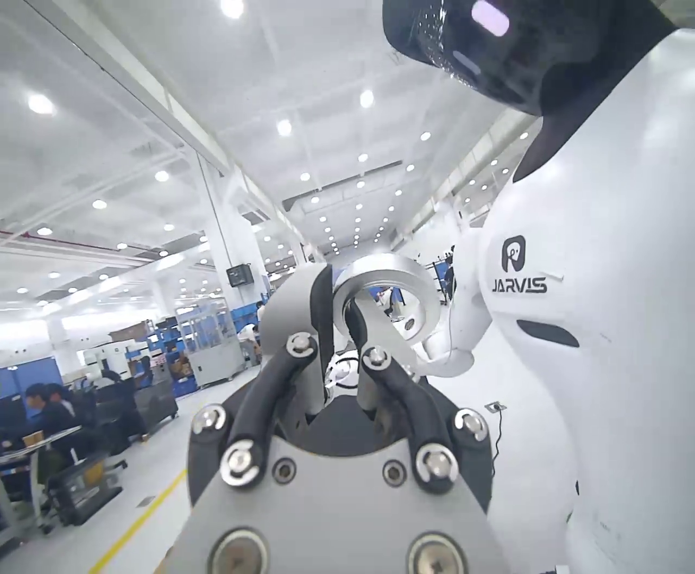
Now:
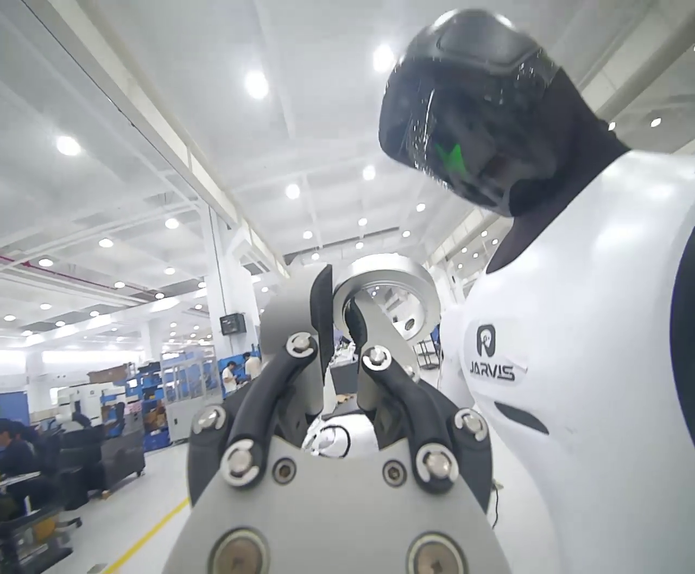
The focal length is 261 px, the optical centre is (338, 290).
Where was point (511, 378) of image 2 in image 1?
[543, 290]
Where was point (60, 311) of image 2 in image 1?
[69, 278]
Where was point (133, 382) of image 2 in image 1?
[154, 338]
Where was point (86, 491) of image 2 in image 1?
[127, 436]
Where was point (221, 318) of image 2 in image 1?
[228, 271]
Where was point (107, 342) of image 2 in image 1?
[122, 303]
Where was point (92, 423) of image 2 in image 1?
[122, 377]
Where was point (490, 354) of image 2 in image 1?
[517, 268]
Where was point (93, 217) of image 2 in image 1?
[80, 178]
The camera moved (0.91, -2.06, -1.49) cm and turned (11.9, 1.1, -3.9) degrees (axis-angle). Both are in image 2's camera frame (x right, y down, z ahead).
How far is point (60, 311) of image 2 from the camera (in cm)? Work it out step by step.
In image 1: (69, 278)
Lens distortion: too large to triangulate
Estimated depth ≈ 620.4 cm
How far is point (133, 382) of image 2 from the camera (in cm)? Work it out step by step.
In image 1: (154, 338)
Lens distortion: too large to triangulate
Estimated depth ≈ 595.6 cm
